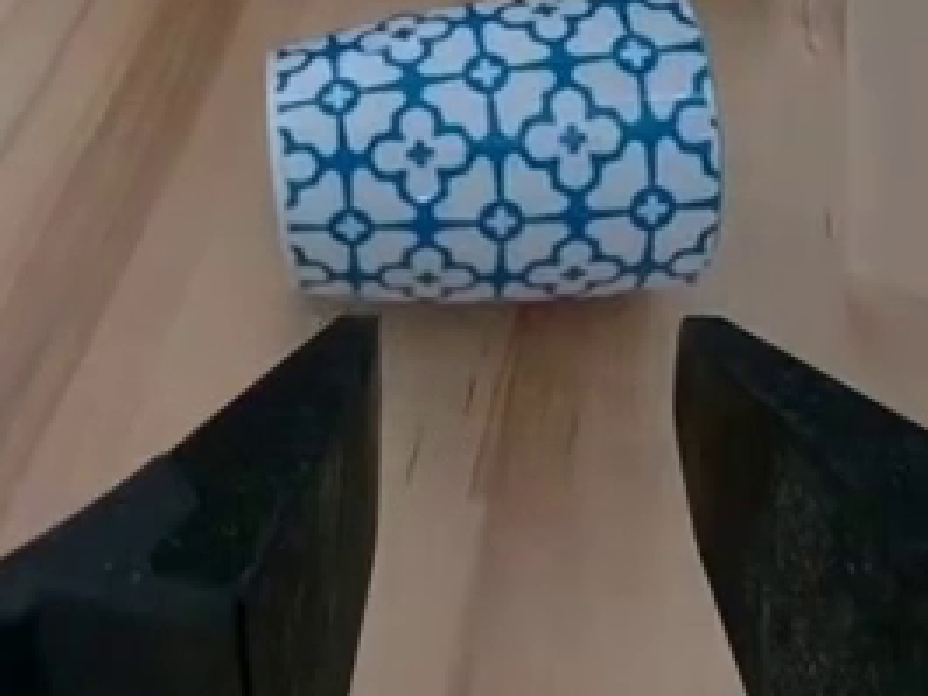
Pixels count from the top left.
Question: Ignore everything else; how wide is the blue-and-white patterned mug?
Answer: approx. 7.5 centimeters

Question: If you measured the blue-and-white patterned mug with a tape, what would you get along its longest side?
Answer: approx. 10.6 centimeters

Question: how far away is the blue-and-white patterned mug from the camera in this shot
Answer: approx. 26.5 centimeters

